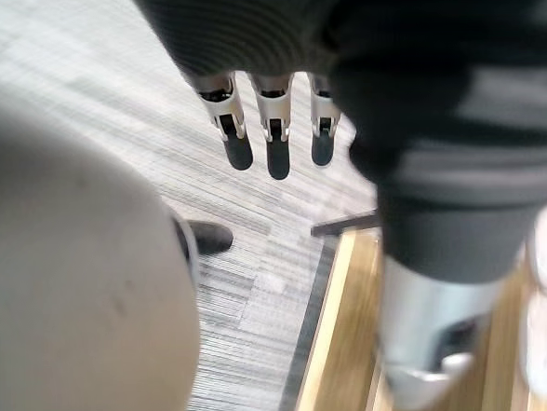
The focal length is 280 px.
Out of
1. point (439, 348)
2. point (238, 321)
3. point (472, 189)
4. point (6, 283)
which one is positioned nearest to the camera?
point (472, 189)

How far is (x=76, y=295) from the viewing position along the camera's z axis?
0.144m

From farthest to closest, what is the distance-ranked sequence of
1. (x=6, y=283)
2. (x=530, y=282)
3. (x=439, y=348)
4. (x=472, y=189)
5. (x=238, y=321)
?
(x=238, y=321) > (x=530, y=282) > (x=6, y=283) > (x=439, y=348) > (x=472, y=189)

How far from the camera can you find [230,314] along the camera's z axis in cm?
54.1

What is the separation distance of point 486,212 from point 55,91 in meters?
0.672

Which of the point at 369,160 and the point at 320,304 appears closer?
the point at 369,160

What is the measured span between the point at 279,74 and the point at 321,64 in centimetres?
1.6

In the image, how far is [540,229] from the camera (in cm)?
22.0

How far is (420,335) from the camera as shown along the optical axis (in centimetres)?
7.2

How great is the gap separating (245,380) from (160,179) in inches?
16.27

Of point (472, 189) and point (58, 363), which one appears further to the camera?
point (58, 363)

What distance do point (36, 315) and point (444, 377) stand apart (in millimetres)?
165

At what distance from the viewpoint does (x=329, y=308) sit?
1.680ft

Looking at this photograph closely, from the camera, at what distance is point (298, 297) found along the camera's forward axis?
600mm

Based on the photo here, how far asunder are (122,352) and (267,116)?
5.81 inches

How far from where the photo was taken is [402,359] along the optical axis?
78 mm

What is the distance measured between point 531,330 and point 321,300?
0.441m

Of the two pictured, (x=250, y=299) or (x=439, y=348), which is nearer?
(x=439, y=348)

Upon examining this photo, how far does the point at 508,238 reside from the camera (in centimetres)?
4.9

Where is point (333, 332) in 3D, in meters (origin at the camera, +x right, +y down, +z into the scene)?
(0.111, 0.232, 0.502)

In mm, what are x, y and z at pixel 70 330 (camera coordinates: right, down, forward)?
(-97, 60, 138)

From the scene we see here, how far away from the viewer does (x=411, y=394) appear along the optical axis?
0.268 ft

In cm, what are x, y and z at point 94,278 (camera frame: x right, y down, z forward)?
(-9.4, 3.8, 15.3)
